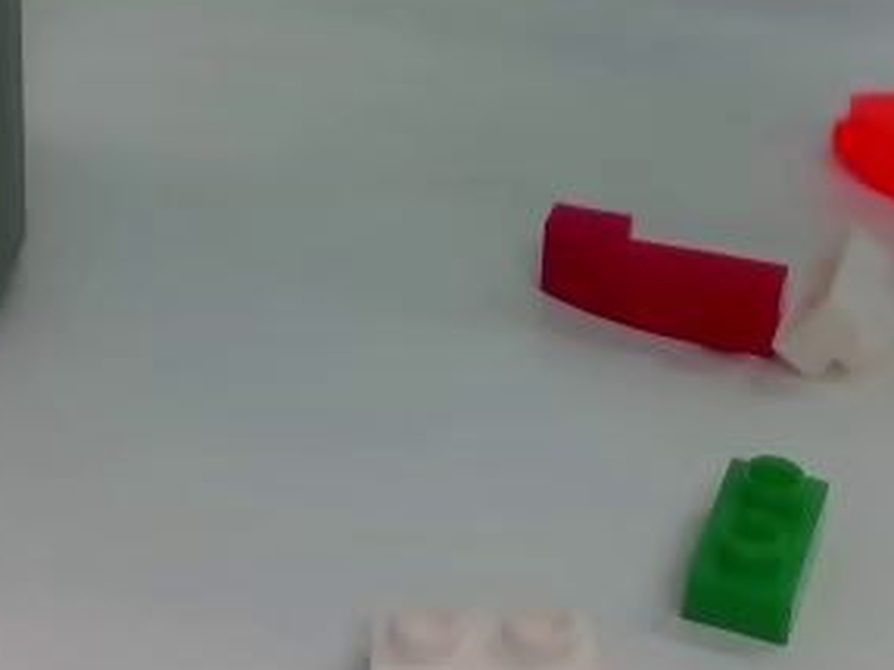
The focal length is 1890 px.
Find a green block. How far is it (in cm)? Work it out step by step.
Position in the image: (749, 565)
Opposite edges: (705, 532), (807, 559)
Size in pixels = √((807 − 705)² + (559 − 532)²) = 106 px
Actual size ≈ 1.5 cm
Depth = focal length × actual size / size in pixels = 1890 × 1.5 / 106 = 26.7 cm
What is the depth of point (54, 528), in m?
0.30
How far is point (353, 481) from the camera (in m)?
0.32
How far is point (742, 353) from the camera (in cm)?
35.4
